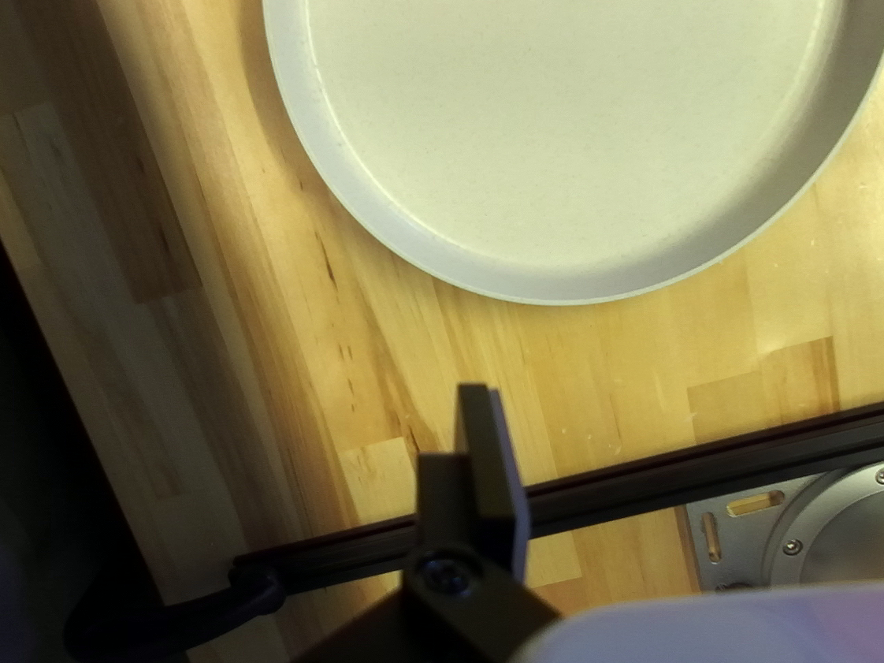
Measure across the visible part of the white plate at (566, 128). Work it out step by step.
True size ~ 22.5 cm
Opposite edges: (301, 139), (840, 139)
Apparent size = 840 - 301 = 539 px
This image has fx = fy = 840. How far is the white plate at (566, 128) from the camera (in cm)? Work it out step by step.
Distance = focal length * true size / apparent size = 840 * 22.5 / 539 = 35.1 cm
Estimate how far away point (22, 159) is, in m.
0.377
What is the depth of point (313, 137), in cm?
35.2
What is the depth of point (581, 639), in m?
0.076
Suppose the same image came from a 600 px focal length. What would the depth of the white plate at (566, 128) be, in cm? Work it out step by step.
Distance = focal length * true size / apparent size = 600 * 22.5 / 539 = 25.0 cm
